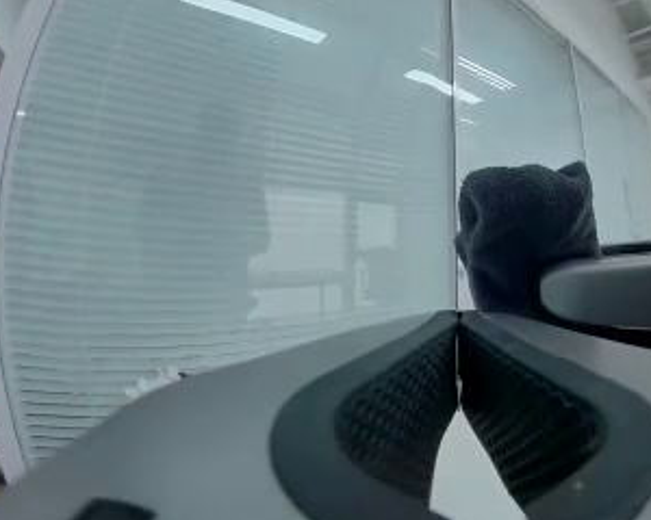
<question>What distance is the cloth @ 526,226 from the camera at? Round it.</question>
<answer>around 5 inches</answer>
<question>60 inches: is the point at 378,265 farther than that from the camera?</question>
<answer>no</answer>
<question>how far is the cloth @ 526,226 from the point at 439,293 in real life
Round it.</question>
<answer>around 34 inches</answer>
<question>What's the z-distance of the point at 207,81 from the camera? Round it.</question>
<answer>around 25 inches</answer>
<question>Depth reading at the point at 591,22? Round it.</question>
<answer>around 51 inches</answer>
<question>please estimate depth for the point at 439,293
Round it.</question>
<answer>around 37 inches</answer>
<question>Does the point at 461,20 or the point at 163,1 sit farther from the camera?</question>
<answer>the point at 461,20</answer>
